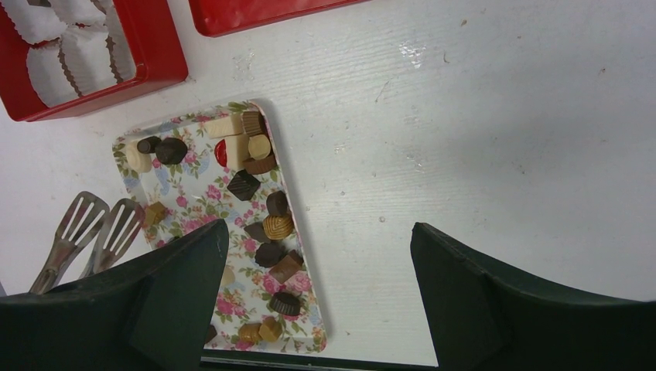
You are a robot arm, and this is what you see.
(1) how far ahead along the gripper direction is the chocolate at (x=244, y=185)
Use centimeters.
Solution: Looks like 14.3 centimeters.
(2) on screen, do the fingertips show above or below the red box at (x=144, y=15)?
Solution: The fingertips appear below the red box at (x=144, y=15) in the camera image.
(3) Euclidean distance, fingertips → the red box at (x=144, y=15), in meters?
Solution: About 0.282 meters straight-line.
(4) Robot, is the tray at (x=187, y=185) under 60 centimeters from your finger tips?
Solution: Yes.
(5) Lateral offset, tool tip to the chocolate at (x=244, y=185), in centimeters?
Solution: Close to 8.1 centimeters to the left.
